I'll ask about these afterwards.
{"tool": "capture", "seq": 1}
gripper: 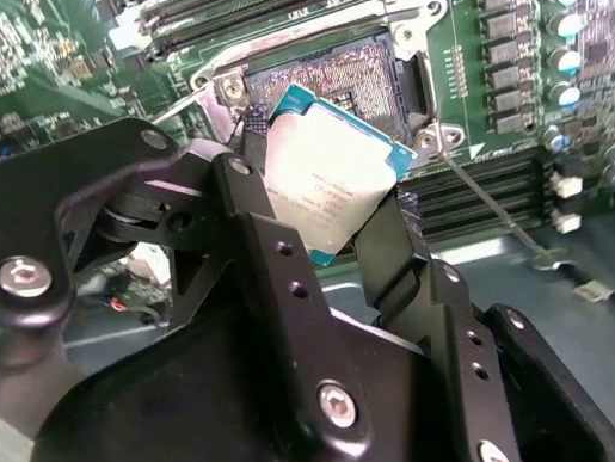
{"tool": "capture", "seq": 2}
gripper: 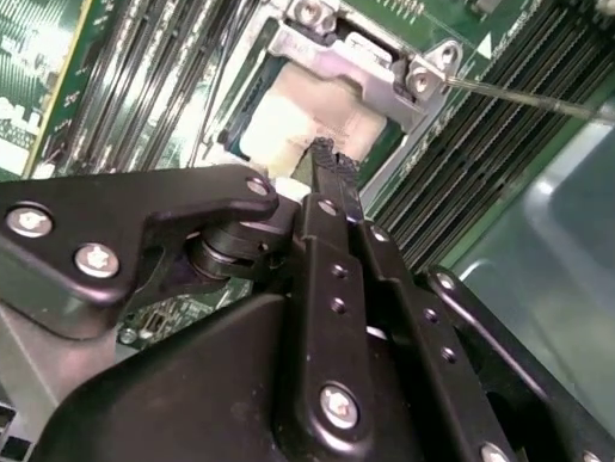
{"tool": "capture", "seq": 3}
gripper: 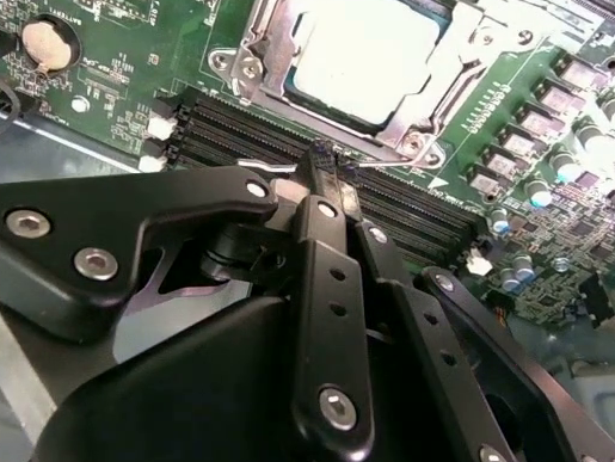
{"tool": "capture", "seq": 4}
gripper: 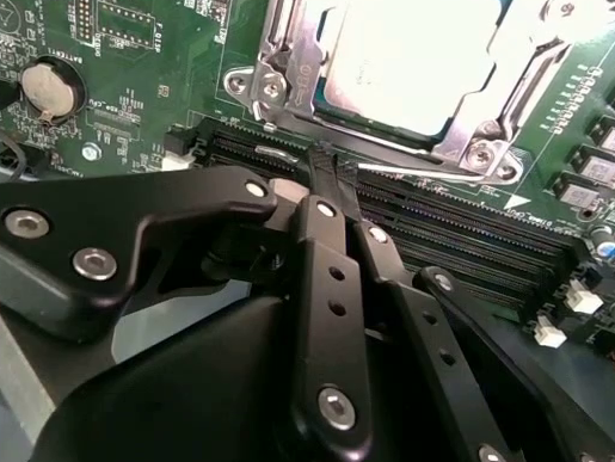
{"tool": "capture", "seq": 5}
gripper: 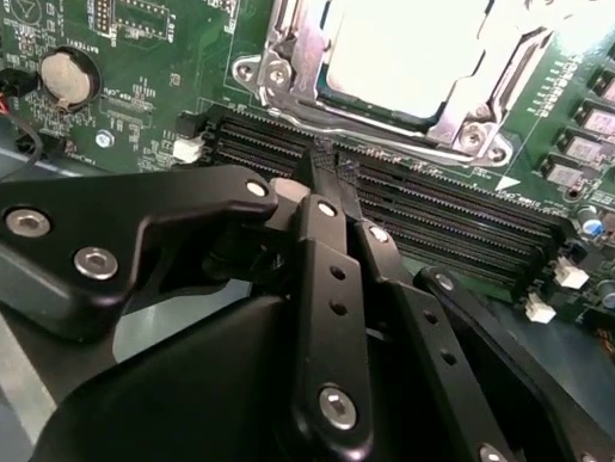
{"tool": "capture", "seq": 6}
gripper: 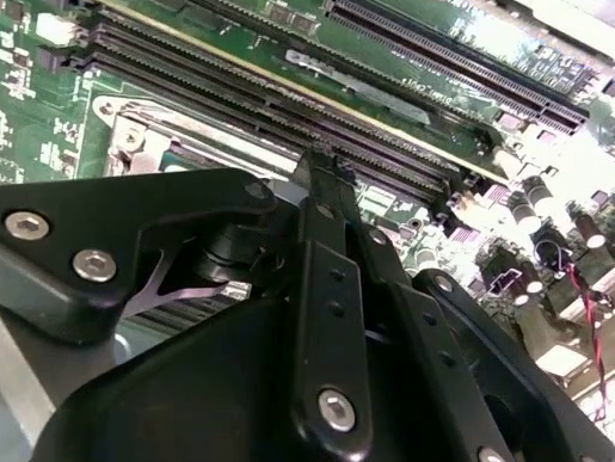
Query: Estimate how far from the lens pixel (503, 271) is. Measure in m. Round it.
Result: That's 0.19 metres.
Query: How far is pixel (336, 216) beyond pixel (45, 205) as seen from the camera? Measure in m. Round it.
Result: Pixel (336, 216) sits 0.05 metres further back.
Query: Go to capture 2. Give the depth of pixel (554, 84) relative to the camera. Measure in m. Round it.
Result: 0.17 metres, roughly.
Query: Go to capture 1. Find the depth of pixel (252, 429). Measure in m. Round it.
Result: 0.06 metres from the camera.
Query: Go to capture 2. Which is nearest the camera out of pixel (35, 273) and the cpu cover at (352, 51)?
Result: That's pixel (35, 273).
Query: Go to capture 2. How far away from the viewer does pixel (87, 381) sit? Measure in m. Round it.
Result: Around 0.06 metres.
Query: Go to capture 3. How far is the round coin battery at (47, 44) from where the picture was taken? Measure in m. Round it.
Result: Its depth is about 0.18 metres.
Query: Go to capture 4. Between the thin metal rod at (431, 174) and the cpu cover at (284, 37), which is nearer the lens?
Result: The cpu cover is the nearer one.
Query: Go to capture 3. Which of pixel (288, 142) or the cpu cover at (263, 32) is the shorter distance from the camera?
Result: Should be the cpu cover at (263, 32).
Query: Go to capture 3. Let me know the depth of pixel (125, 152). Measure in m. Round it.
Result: That's 0.22 metres.
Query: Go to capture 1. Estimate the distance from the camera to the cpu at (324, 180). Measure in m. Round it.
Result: Approximately 0.15 metres.
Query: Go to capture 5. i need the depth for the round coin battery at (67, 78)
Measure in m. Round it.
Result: It's roughly 0.17 metres from the lens.
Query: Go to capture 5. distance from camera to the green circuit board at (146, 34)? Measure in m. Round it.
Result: It's 0.16 metres away.
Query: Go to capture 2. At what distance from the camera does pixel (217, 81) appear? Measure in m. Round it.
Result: 0.16 metres from the camera.
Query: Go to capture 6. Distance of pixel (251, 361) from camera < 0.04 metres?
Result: nope
